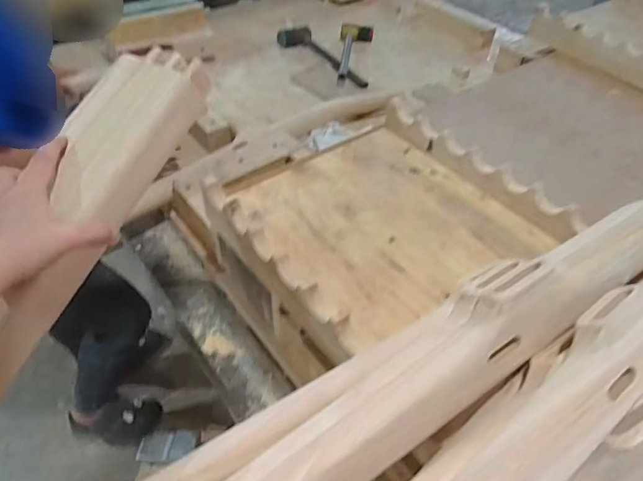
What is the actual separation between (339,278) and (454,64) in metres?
0.948

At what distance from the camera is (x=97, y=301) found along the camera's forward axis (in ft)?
3.397

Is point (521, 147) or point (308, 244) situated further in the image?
point (521, 147)

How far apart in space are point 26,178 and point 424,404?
14.97 inches

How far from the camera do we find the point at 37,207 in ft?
1.289

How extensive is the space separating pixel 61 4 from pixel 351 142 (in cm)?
94.8

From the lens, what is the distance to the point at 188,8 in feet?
3.761

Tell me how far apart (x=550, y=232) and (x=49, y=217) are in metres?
0.547

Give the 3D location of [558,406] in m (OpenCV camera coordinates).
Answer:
(0.148, 0.103, 0.291)

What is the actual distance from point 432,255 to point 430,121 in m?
0.237

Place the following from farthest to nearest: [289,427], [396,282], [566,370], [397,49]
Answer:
[397,49] > [396,282] > [289,427] > [566,370]

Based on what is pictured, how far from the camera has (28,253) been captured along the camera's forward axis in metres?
0.360

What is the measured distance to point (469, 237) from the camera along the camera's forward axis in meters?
0.590

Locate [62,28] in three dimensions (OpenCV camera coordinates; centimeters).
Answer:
(-68.7, -56.2, 123.7)

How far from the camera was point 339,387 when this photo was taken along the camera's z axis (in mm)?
378

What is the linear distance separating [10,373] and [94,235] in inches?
5.16

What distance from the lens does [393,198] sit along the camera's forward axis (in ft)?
2.090

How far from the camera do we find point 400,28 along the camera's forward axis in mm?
1383

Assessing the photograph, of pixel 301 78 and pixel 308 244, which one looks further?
pixel 301 78

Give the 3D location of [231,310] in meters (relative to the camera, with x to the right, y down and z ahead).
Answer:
(-0.143, 0.112, 0.740)

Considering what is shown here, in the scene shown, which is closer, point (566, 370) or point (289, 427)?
point (566, 370)

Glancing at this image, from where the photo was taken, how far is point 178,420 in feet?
4.439

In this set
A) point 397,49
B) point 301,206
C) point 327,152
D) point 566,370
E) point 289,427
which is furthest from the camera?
point 397,49
